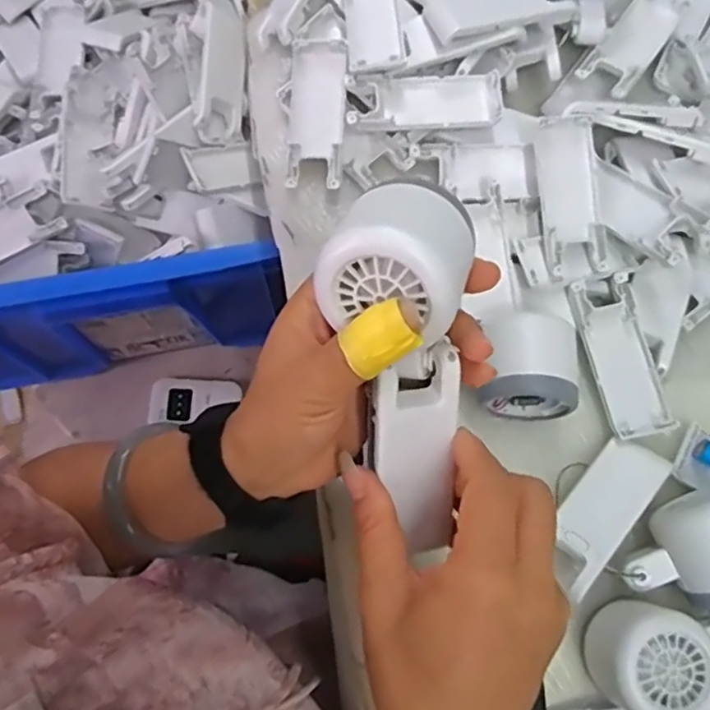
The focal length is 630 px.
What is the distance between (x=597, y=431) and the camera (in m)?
0.401

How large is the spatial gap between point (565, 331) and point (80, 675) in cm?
30.8

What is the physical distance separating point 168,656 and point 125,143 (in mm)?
386

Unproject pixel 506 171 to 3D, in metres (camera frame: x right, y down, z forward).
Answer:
(0.106, -0.129, 0.440)

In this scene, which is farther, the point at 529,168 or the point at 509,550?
the point at 529,168

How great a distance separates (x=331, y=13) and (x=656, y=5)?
24.8cm

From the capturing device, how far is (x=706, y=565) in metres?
0.343

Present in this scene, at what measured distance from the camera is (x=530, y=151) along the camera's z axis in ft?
1.415

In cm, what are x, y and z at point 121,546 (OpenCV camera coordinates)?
(-13.0, 10.6, 34.9)

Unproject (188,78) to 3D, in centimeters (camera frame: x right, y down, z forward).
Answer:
(-13.2, -22.0, 49.9)

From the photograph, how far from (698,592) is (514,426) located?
135 millimetres

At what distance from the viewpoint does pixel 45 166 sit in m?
0.498

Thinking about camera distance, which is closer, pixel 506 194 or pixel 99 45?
pixel 506 194

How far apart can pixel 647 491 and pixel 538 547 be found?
0.548 feet

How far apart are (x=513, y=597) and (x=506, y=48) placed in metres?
0.374

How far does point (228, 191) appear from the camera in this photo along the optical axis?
0.493 m

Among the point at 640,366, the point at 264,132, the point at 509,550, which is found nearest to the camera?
the point at 509,550

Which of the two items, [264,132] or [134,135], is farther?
[134,135]

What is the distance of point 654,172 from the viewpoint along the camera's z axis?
1.389 feet

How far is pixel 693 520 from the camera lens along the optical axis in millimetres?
350

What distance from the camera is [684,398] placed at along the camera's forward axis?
42.4 centimetres

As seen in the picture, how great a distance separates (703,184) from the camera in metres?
0.427

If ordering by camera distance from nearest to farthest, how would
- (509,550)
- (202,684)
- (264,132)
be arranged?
1. (509,550)
2. (202,684)
3. (264,132)
